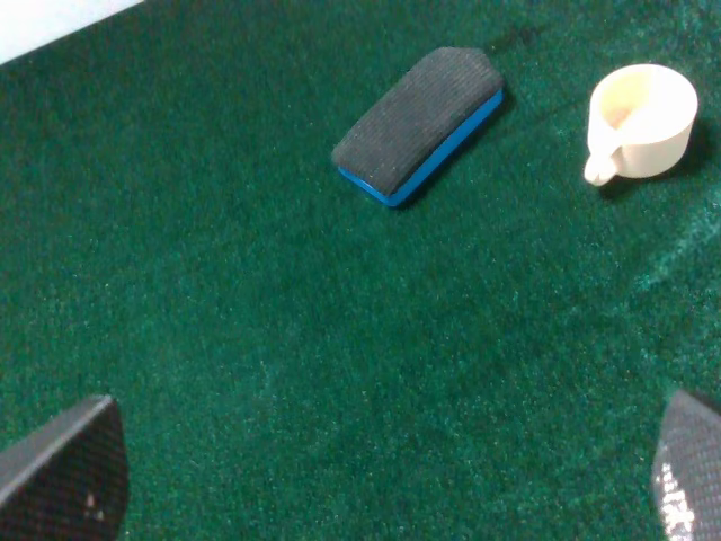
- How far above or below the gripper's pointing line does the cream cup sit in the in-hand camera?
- 0.003 m up.
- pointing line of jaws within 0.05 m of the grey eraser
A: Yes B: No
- A
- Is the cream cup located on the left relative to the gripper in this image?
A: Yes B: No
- B
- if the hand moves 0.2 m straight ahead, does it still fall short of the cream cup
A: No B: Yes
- B
